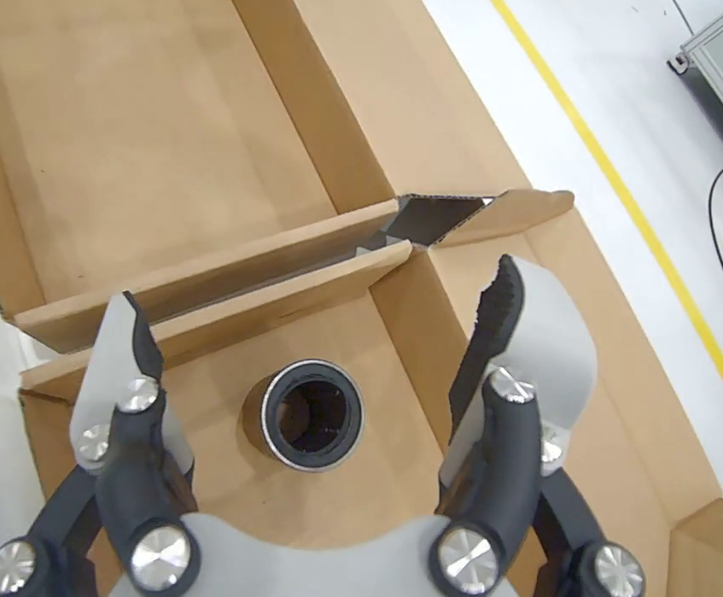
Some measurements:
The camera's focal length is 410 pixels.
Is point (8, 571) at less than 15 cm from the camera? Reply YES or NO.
YES
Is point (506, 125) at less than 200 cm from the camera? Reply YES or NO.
YES
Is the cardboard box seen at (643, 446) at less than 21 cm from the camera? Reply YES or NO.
NO
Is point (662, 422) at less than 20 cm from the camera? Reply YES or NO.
NO
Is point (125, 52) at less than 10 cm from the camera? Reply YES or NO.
NO
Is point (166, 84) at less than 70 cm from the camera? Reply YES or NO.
YES
